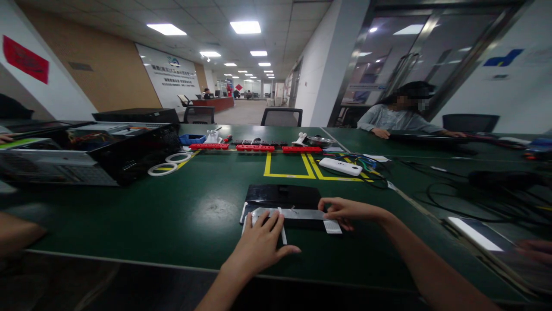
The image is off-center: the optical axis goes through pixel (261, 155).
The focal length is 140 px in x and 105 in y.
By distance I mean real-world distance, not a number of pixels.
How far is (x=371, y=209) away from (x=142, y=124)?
0.982 meters

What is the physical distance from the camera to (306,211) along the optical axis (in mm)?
357

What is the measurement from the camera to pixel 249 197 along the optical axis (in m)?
0.408

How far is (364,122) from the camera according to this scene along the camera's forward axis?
4.030 ft

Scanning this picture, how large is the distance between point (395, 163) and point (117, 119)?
162.7 cm

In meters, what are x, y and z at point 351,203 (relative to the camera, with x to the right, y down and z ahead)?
(0.201, 0.141, 0.309)

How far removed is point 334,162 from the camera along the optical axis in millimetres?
571

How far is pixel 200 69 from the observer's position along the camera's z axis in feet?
21.500

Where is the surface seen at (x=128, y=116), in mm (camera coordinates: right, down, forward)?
(-905, -359, 947)

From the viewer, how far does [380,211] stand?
0.276 meters

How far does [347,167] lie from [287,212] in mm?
347

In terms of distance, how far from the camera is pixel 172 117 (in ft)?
4.227

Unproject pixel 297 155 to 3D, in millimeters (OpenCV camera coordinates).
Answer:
(182, -5, 698)

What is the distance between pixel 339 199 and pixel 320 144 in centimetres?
50.0

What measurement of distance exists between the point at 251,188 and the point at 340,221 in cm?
26.0

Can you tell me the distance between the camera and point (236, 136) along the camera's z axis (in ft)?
12.167

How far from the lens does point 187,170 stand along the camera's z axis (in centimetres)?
55.2
